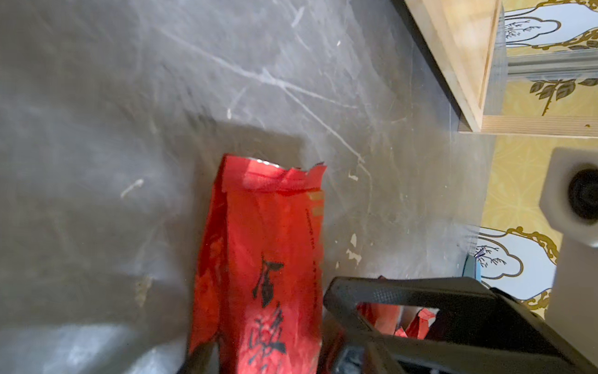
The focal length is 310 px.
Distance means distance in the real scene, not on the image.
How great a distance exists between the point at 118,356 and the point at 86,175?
0.164 ft

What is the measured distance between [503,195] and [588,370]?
0.721 meters

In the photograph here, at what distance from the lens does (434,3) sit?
18.7 cm

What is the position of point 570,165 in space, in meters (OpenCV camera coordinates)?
(0.103, -0.007, 0.123)

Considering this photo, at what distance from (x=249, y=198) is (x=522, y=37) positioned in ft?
2.647

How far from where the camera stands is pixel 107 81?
0.075m

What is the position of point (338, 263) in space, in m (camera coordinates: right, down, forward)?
(0.023, 0.043, 0.187)

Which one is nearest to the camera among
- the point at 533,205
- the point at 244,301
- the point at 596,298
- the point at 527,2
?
the point at 244,301

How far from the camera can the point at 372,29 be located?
18.0 cm

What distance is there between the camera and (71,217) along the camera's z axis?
0.238 feet

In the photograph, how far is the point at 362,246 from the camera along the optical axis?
0.210 meters

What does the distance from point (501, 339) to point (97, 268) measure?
0.168m

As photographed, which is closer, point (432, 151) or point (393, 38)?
point (393, 38)

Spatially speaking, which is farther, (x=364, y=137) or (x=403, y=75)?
(x=403, y=75)

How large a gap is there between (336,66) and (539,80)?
812 millimetres

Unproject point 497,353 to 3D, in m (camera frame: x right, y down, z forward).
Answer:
(0.067, 0.053, 0.108)

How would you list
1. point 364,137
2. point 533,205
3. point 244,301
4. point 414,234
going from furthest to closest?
point 533,205 → point 414,234 → point 364,137 → point 244,301

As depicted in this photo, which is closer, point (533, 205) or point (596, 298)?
point (596, 298)

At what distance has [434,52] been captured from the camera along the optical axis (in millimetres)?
218

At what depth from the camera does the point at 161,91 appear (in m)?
0.086

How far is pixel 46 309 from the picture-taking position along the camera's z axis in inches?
2.80

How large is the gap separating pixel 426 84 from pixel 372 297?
194 millimetres

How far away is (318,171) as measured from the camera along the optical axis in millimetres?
141
